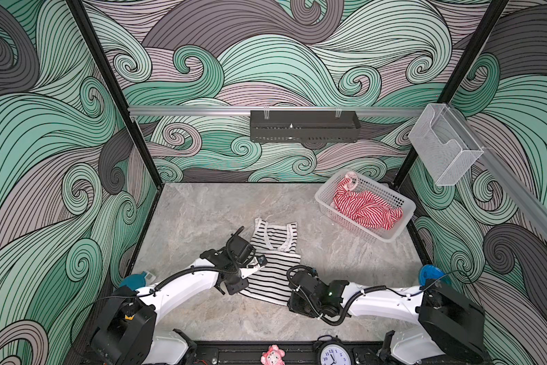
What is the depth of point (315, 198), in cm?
104.1
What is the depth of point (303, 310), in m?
0.751
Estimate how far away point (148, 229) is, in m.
1.066
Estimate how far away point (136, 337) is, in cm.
40.7
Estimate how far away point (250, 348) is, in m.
0.780
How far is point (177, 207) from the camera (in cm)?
114.2
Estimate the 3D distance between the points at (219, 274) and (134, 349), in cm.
22.3
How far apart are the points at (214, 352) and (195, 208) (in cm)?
60.2
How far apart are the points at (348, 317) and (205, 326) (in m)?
0.474
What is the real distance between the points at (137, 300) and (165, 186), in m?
0.862
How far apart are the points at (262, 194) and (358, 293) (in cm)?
72.9
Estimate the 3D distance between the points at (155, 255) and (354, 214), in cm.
84.0
